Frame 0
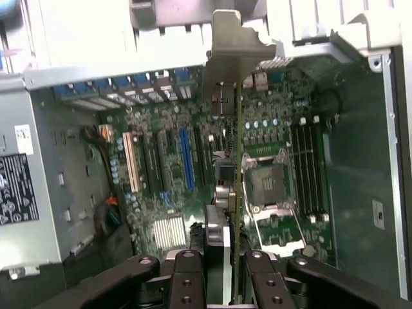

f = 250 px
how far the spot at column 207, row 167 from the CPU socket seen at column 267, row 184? about 9.4cm
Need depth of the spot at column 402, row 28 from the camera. about 22.6cm
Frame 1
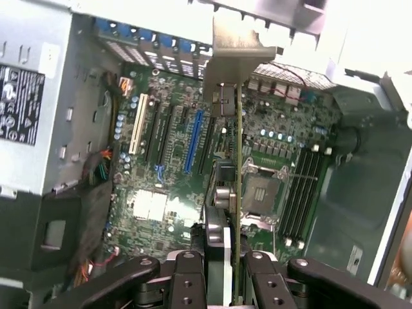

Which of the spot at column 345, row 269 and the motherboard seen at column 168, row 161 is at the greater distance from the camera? the motherboard seen at column 168, row 161
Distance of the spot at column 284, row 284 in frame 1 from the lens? about 8.3cm
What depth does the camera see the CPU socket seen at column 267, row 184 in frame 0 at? about 38.2cm
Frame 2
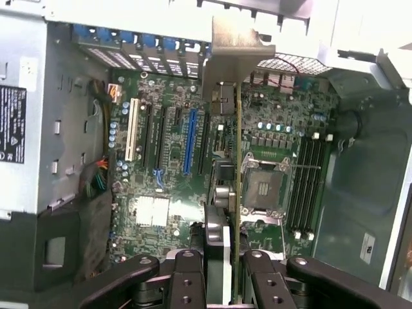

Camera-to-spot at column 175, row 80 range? about 35.3cm
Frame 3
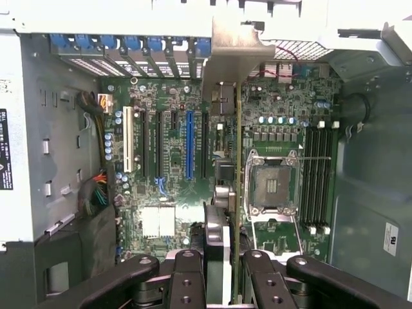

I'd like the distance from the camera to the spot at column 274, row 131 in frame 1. about 37.4cm
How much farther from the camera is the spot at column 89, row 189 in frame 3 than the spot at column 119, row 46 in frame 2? 4.3cm
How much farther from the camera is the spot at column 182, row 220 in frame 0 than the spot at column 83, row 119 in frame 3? 8.7cm
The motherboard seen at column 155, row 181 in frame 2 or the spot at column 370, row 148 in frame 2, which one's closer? the spot at column 370, row 148 in frame 2
